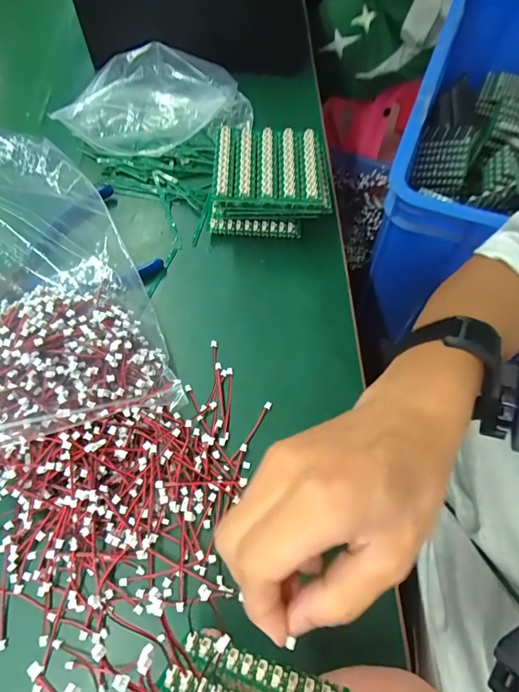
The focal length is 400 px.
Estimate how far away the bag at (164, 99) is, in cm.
38.7
